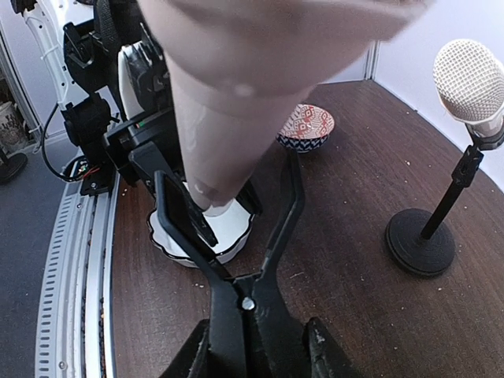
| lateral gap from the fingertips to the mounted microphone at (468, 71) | right by 11.0cm |
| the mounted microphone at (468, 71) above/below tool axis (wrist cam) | up by 10.2cm |
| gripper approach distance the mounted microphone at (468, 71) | 5.4cm |
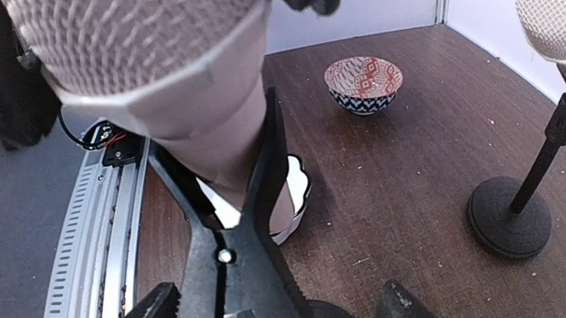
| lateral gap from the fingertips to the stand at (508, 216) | right by 25.5cm |
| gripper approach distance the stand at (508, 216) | 14.7cm |
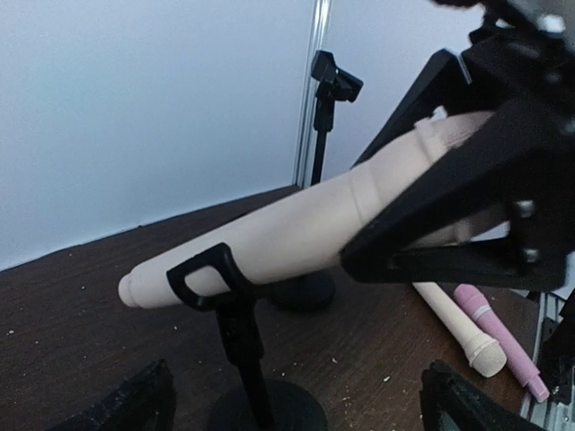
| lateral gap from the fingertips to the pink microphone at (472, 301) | right by 27.8cm |
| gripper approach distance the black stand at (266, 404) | 7.0cm |
